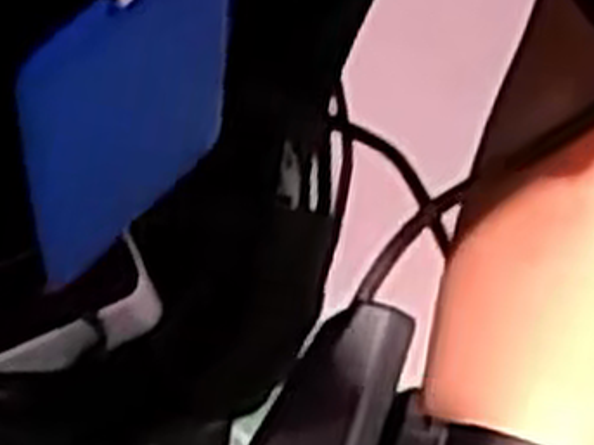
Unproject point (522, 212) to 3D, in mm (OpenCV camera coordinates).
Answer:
(59, -3, 365)

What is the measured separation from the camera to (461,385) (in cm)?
35.7

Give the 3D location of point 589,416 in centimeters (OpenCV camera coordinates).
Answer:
(7.2, 4.7, 34.2)

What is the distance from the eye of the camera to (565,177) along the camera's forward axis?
36.0cm

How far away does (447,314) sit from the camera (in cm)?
37.8

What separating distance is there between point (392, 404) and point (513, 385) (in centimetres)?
3.2

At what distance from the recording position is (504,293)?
35.8 centimetres

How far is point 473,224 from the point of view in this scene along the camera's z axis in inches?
15.08

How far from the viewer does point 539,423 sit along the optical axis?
341 mm

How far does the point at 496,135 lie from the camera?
1.308 ft

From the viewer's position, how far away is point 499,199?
37.7cm

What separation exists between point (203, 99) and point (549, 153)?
3.67 inches

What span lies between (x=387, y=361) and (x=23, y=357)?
0.116 metres

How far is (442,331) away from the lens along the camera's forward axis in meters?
0.375

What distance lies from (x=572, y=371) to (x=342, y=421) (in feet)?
0.192

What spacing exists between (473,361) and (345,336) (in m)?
0.033

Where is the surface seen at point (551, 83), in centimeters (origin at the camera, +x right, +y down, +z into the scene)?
(7.0, -3.8, 37.9)
